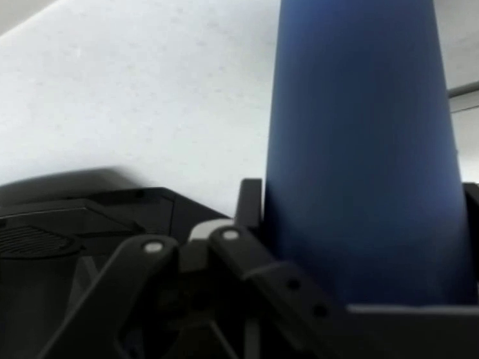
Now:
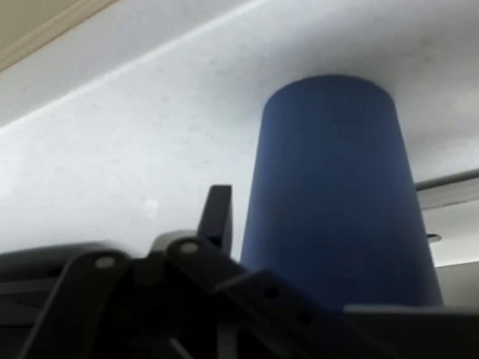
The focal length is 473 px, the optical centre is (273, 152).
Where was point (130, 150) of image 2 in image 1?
[146, 53]
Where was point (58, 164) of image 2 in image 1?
[73, 71]
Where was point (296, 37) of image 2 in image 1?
out of view
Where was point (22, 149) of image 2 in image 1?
[35, 52]
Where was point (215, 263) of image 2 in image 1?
on the gripper
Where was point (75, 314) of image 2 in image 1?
on the gripper
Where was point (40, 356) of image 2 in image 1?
on the gripper
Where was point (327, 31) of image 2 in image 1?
out of view
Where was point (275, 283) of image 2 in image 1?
on the gripper
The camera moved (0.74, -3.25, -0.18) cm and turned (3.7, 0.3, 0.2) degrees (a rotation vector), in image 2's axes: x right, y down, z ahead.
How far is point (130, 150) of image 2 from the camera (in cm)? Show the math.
Match in image 1: (146, 53)
Lens distortion: small
Without the rotation = (146, 53) rotated by (-3.7, -0.3, -0.2) degrees = (145, 85)
Disparity in y = 85 - 150 = -65 px
Pixels from centre = 85 - 152 = -67 px
Depth = (focal length × move down - pixels from centre × move ahead) / disparity = (473 × (-3.25) - (-67) × (-0.18)) / (-65) = (-1537.25 - 12.06) / (-65) = -1549.31 / (-65) = 23.8 cm
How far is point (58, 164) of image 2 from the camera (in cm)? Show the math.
Match in image 1: (73, 71)
Lens distortion: small
Without the rotation = (73, 71) rotated by (-3.7, -0.3, -0.2) degrees = (72, 103)
Disparity in y = 103 - 164 = -61 px
Pixels from centre = 103 - 152 = -49 px
Depth = (focal length × move down - pixels from centre × move ahead) / disparity = (473 × (-3.25) - (-49) × (-0.18)) / (-61) = (-1537.25 - 8.82) / (-61) = -1546.07 / (-61) = 25.3 cm
